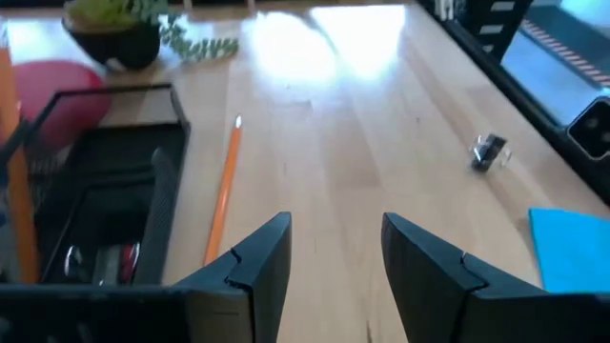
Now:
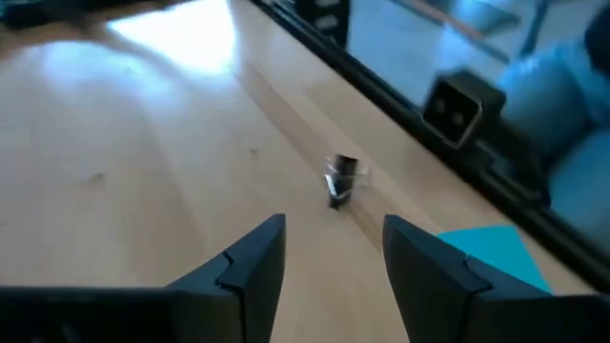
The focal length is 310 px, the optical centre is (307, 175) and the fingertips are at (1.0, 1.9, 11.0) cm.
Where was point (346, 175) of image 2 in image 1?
[496, 147]
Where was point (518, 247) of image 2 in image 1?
out of view
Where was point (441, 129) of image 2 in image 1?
[584, 144]
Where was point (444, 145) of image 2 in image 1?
[584, 158]
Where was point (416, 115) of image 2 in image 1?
[562, 130]
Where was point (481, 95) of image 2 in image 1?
out of view
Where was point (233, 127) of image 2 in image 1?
[405, 100]
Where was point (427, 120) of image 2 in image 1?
[572, 135]
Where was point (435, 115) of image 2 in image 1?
[582, 131]
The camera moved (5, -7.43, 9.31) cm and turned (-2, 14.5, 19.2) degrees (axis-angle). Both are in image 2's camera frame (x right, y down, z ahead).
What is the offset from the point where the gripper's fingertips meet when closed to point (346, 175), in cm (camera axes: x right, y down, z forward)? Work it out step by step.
Match in image 1: (496, 147)
Lens distortion: small
Without the rotation = (496, 147) rotated by (2, -14.5, -19.2) degrees = (384, 97)
Parallax in y = 97 − 175 = -78 px
Pixels from centre = 97 − 175 = -78 px
Depth = (focal length × move down − pixels from centre × move ahead) / parallax = (310 × (-7.43) − (-78) × 9.31) / (-78) = (-2303.3 − (-726.18)) / (-78) = -1577.12 / (-78) = 20.2 cm
Right of the camera = (x − centre x) × depth / focal length = (346 − 307) × 20.2 / 310 = 2.5 cm
Down from the camera = (y − centre y) × depth / focal length = (175 − 175) × 20.2 / 310 = 0.0 cm
From the fingertips = (right, down, depth) − fingertips = (2.5, 0.0, 20.2) − (1.0, 1.9, 11.0) = (1.5, -1.9, 9.2) cm
Between the fingers? no
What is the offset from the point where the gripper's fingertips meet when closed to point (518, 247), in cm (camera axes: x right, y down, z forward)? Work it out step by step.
Match in image 1: out of view, so can't triangulate
Estimated depth ≈ 19.1 cm
Right of the camera ≈ 13.2 cm
Down from the camera ≈ 4.5 cm
From the fingertips = (right, down, depth) − fingertips = (13.2, 4.5, 19.1) − (1.0, 1.9, 11.0) = (12.2, 2.6, 8.1) cm
Between the fingers? no
